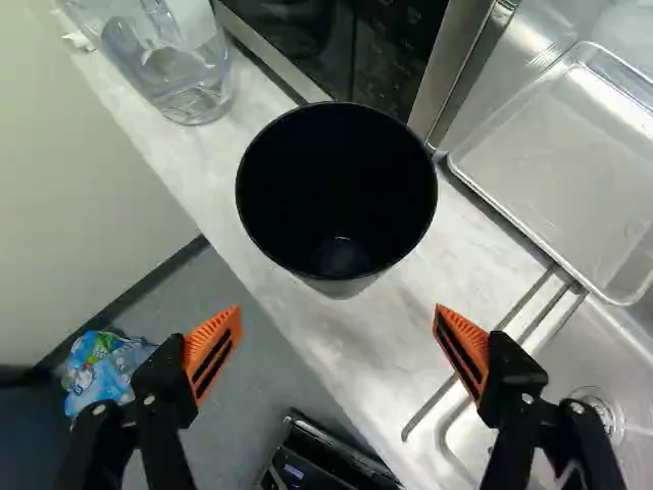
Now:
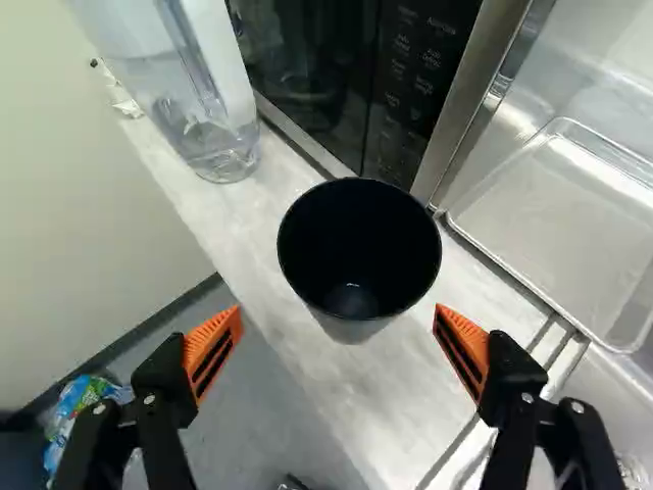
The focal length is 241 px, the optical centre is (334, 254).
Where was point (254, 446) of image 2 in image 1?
[260, 387]
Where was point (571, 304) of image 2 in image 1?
[573, 255]
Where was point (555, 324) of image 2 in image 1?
[553, 275]
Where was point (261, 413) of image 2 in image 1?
[264, 359]
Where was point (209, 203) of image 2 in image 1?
[181, 150]
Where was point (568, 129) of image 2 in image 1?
[593, 56]
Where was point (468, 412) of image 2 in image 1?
hidden
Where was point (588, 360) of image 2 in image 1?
[581, 311]
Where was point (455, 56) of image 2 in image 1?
out of view
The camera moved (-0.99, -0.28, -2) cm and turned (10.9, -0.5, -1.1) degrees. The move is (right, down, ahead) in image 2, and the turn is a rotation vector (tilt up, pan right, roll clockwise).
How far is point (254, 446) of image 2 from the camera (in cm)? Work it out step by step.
Same point in image 1: (260, 387)
Lens distortion: small
With the camera's turn undone = (260, 387) rotated by (-10.9, 0.5, 1.1) degrees = (249, 452)
Shift in y = 452 - 446 = 6 px, too small to triangulate
Depth by eye ≈ 82.1 cm
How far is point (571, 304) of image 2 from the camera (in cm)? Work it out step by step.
Same point in image 1: (573, 255)
Lens distortion: too large to triangulate
Depth by eye ≈ 25.6 cm
